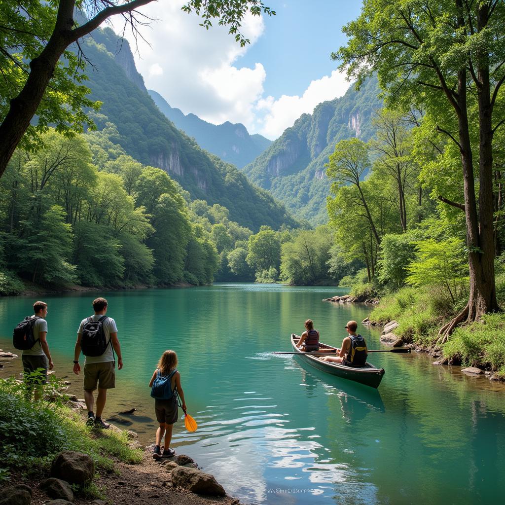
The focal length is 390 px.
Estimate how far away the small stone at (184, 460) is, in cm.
543.0
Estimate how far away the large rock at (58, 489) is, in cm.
341.6
